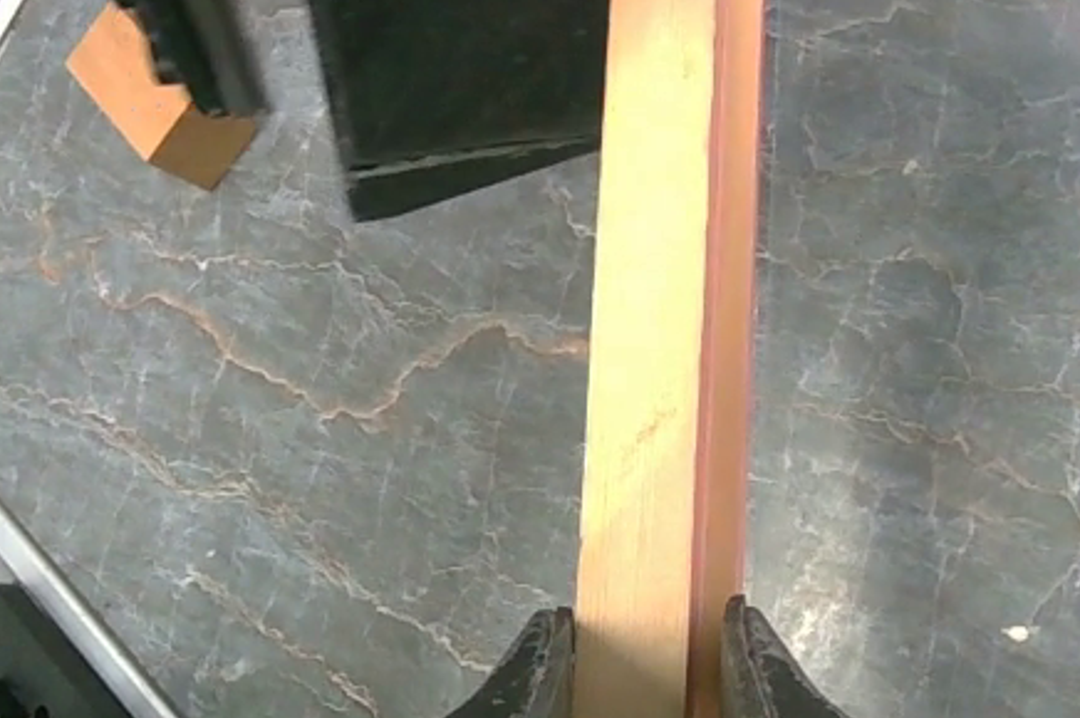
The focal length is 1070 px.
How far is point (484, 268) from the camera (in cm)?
28.0
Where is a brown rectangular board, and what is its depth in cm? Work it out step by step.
Pixel: (189, 142)
Edge pixels: (81, 39), (231, 165)
Span in the image = √((231 - 81)² + (165 - 39)²) = 196 px
Real span ≈ 5.6 cm
Distance from the camera = focal length × real span / span in the image = 1070 × 5.6 / 196 = 30.6 cm
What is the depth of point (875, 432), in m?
0.24
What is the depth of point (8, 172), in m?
0.35
